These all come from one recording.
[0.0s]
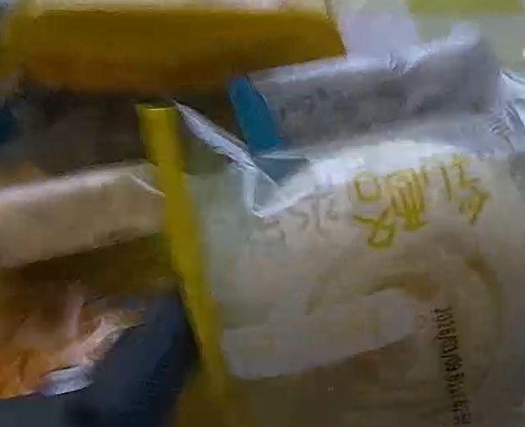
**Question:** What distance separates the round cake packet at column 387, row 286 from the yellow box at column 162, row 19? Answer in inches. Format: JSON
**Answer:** {"result_in": 3.9}

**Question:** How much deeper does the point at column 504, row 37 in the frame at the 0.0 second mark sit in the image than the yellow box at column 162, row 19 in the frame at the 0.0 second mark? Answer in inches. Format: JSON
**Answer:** {"result_in": 1.9}

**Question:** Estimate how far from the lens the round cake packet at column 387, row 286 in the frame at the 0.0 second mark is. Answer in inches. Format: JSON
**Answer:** {"result_in": 3.2}

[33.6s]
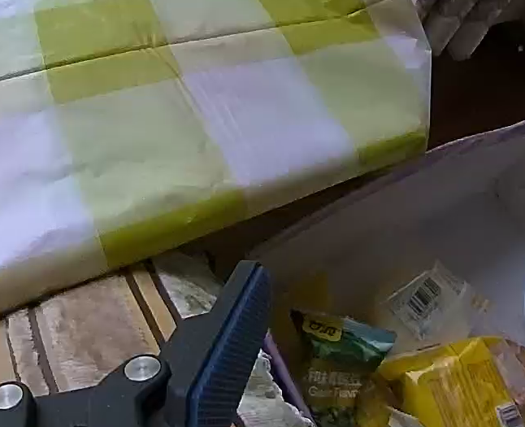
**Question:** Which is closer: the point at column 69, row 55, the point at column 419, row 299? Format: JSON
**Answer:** {"result": "point at column 69, row 55"}

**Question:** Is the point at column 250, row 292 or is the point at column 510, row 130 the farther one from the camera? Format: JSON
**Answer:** {"result": "point at column 510, row 130"}

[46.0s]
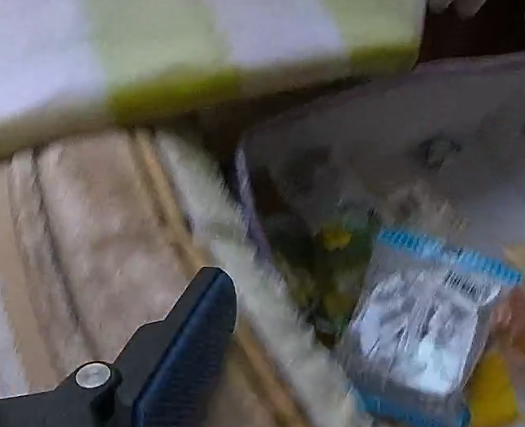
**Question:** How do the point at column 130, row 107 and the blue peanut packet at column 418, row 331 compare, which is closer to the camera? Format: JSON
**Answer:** {"result": "point at column 130, row 107"}

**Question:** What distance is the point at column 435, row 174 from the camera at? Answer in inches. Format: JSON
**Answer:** {"result_in": 15.5}

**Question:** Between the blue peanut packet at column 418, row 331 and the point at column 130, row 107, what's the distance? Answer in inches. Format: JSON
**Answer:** {"result_in": 6.4}

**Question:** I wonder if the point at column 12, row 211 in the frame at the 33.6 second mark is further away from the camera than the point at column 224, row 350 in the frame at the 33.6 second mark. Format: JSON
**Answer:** {"result": true}

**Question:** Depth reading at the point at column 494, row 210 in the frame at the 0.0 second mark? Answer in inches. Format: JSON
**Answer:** {"result_in": 3.1}

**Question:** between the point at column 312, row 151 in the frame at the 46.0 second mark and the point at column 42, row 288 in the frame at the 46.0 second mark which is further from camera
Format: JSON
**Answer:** {"result": "point at column 312, row 151 in the frame at the 46.0 second mark"}

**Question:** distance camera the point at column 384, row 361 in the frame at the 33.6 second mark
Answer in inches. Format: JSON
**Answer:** {"result_in": 10.4}

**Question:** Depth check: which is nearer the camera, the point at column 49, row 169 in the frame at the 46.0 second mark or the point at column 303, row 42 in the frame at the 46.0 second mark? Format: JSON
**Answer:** {"result": "point at column 49, row 169 in the frame at the 46.0 second mark"}

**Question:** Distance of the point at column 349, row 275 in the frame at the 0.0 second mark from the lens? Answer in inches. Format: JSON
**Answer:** {"result_in": 3.2}

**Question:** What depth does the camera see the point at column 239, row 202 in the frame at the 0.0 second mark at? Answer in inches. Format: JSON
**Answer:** {"result_in": 3.4}

